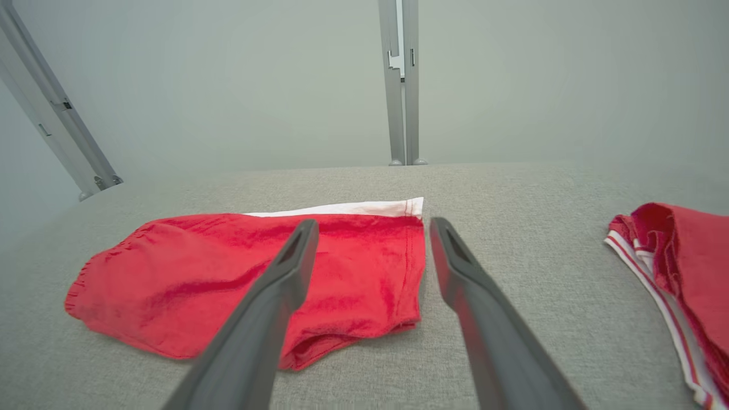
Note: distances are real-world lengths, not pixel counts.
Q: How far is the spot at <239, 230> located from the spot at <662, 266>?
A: 376 mm
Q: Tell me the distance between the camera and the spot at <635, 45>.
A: 535 mm
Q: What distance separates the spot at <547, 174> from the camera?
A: 384 mm
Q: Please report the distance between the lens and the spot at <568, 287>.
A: 225 mm
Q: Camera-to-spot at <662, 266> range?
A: 208 mm
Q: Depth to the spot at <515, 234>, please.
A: 282 mm
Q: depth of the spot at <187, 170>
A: 905 mm
